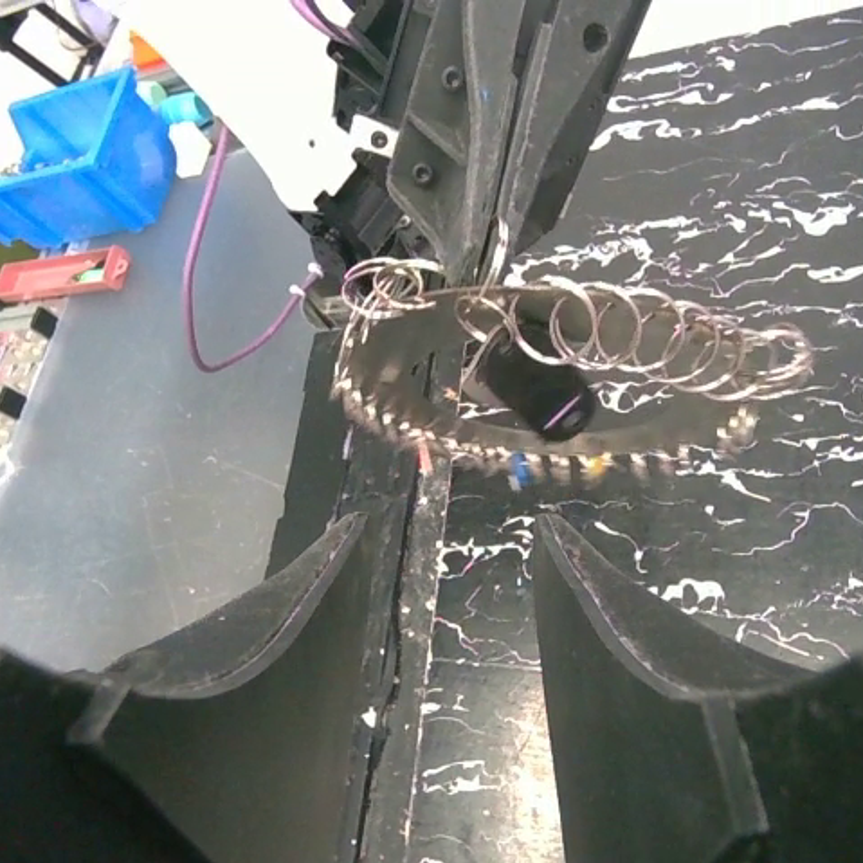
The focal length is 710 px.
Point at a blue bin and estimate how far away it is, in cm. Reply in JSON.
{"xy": [94, 175], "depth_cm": 78.5}
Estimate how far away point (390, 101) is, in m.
0.24
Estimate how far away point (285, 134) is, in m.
0.50
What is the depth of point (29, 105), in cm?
87.4
